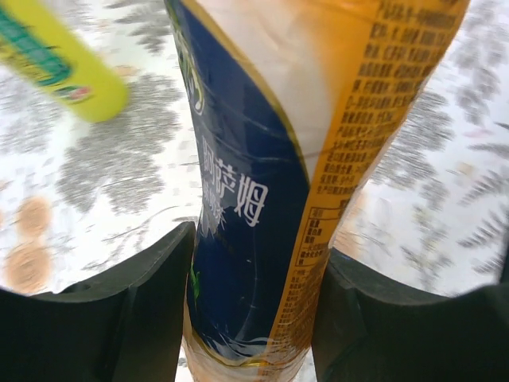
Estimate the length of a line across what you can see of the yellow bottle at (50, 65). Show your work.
True span ≈ 4.0 cm
Edge pixels: (34, 83), (77, 38)
Apparent span = √((77 - 34)² + (83 - 38)²) = 62 px
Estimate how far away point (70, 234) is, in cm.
24.8
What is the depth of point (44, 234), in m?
0.25
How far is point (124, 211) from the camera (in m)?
0.25
